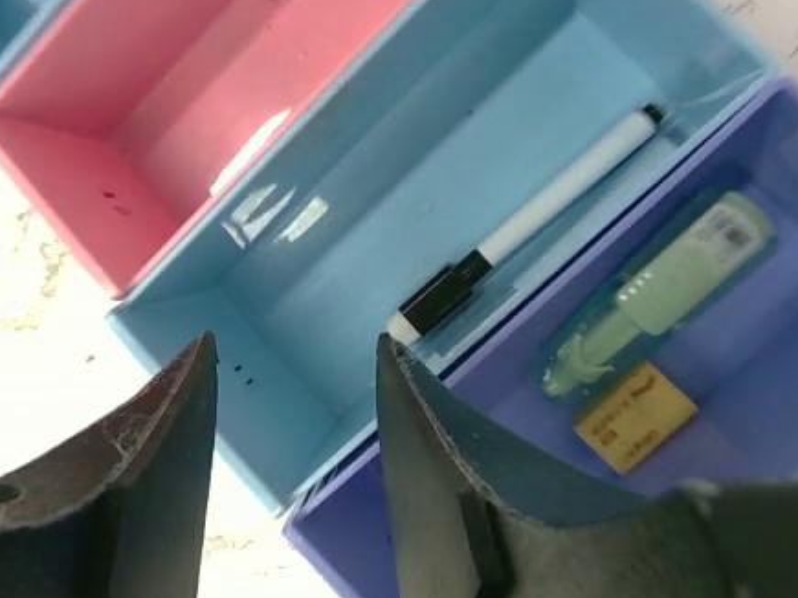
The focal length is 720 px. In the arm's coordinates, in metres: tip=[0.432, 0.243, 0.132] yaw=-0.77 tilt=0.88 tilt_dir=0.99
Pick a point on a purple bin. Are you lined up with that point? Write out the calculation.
Purple bin: at (782, 362)
Spot straight below the gripper: (364, 315)
Error right in the picture ≈ 0.128 m
Error up in the picture ≈ -0.010 m
Picture right, in the arm's axes = (cos(yaw), sin(yaw)) = (cos(-0.77), sin(-0.77)) = (0.718, -0.696)
Picture up, in the arm's axes = (-sin(yaw), cos(yaw)) = (0.696, 0.718)
Move = error right × picture right + error up × picture up = 0.128 × (0.718, -0.696) + (-0.010) × (0.696, 0.718) = (0.085, -0.096) m
New position = tip + move = (0.432, 0.243) + (0.085, -0.096) = (0.517, 0.147) m
Distance to move = √(0.085² + (-0.096)²) = 0.128 m
Lined up (within 0.02 m)? 0.128 ≥ 0.02, so no
